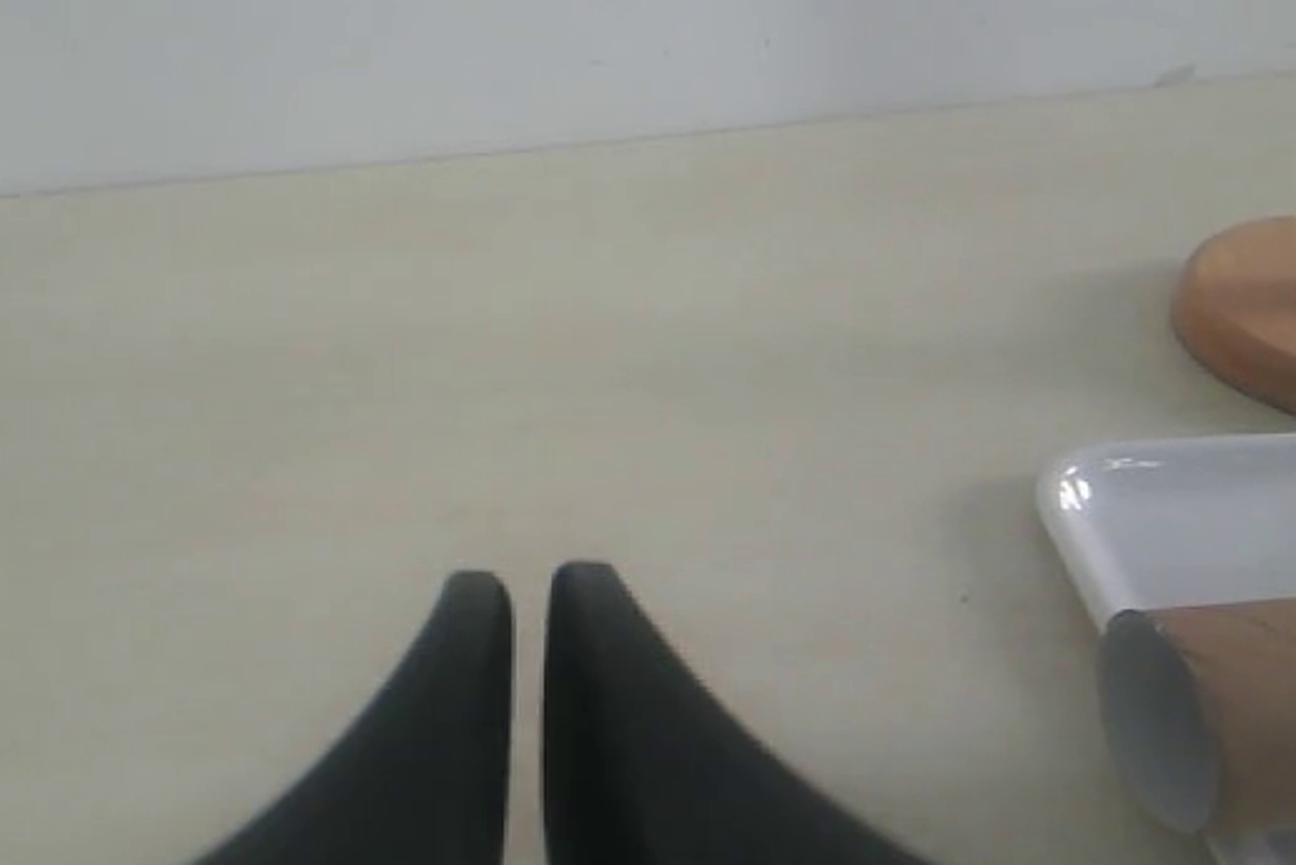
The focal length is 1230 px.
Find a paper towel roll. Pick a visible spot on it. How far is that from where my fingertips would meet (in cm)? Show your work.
Where the fingertips would meet: pixel (544, 712), depth ≈ 12.0 cm
Paper towel roll: pixel (1214, 690), depth ≈ 26.4 cm
Ahead = object depth - fingertip depth = 26.4 - 12.0 = 14.4 cm
Right of the fingertips ≈ 14.4 cm
Down from the fingertips ≈ 3.3 cm
Distance = √(ahead² + right² + down²) = √(14.4² + 14.4² + 3.3²) = 20.6 cm
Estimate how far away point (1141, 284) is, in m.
0.509
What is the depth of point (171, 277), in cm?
59.1
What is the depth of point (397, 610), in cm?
38.7
